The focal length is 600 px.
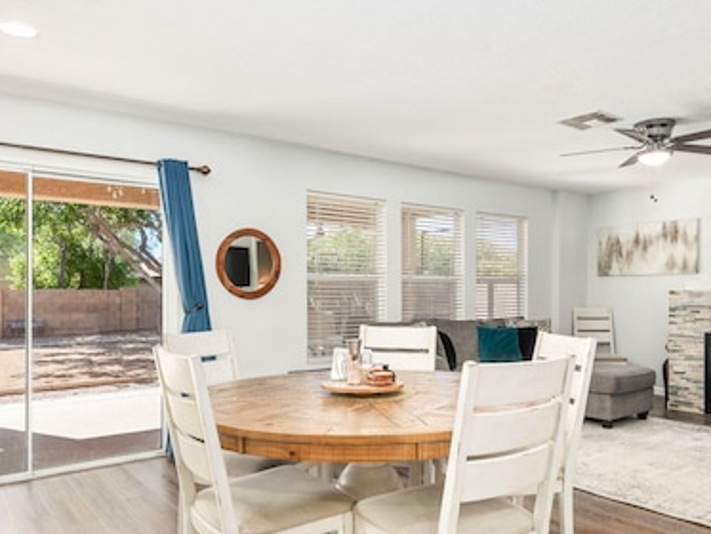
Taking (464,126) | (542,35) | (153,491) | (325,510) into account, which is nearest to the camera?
(325,510)

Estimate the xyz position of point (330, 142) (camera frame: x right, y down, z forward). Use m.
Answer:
(-0.19, -1.02, 5.14)

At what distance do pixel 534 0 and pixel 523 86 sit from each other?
3.62 ft

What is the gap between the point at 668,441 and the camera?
4.58 meters

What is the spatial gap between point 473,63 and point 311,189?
7.54 feet

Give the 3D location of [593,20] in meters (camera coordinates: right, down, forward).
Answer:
(1.08, -1.11, 2.79)

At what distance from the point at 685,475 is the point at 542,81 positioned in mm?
2660

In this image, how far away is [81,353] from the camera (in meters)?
4.60

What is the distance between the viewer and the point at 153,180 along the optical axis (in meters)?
4.55

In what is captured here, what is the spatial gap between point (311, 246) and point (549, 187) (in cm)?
328

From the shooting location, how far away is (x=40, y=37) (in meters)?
3.13

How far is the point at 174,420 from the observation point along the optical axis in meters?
2.20

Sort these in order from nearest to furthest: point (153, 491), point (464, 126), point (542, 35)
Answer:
point (542, 35) < point (153, 491) < point (464, 126)

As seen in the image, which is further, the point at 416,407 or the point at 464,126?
the point at 464,126

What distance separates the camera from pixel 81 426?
16.5 ft

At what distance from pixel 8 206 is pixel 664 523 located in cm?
444

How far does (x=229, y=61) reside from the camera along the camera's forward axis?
135 inches

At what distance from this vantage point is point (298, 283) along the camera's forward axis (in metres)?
5.20

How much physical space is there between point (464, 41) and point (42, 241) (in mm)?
3094

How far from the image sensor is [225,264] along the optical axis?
481 centimetres

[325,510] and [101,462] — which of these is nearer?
[325,510]

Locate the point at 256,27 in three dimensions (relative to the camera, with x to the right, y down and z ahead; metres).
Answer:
(-0.46, -1.11, 2.98)

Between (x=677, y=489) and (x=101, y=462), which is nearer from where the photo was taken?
(x=677, y=489)
